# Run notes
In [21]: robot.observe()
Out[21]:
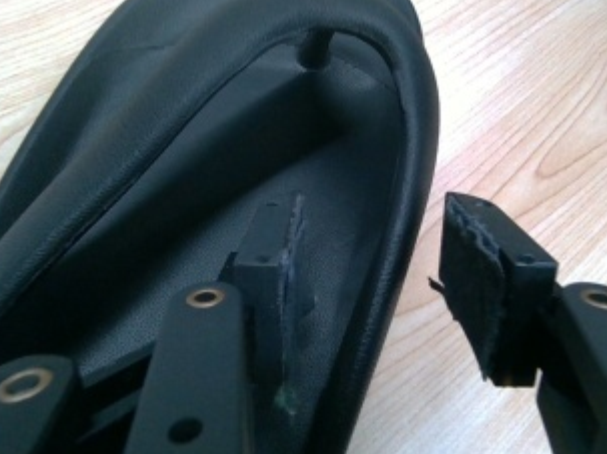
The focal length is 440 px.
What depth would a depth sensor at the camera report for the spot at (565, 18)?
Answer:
Around 20.6 centimeters.
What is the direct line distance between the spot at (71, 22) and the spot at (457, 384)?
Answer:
Around 19.0 centimeters.
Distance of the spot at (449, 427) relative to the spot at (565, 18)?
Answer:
That's roughly 20.0 centimeters.
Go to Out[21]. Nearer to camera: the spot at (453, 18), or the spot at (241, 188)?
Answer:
The spot at (241, 188) is nearer.
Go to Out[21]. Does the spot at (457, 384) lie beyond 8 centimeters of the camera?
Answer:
Yes
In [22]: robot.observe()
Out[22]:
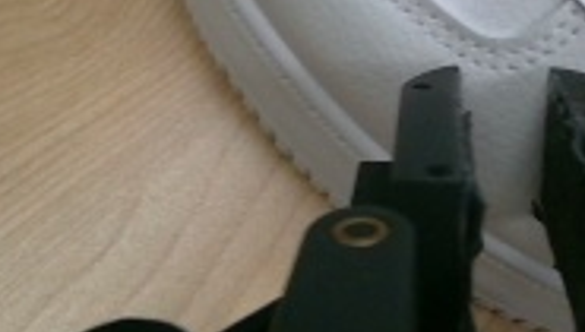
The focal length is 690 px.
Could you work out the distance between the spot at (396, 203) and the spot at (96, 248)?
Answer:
About 8.6 centimeters.
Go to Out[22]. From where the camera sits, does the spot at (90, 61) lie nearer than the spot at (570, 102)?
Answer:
No
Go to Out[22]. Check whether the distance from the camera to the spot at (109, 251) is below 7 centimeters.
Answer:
No
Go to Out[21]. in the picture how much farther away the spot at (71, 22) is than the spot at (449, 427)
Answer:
Estimated 3.2 centimeters.
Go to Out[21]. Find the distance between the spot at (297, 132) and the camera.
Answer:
The camera is 16.1 centimeters from the spot at (297, 132).
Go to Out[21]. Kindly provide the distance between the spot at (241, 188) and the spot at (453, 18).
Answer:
They're about 13.1 centimeters apart.
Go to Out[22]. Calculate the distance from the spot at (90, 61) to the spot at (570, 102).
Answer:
Looks like 10.6 centimeters.
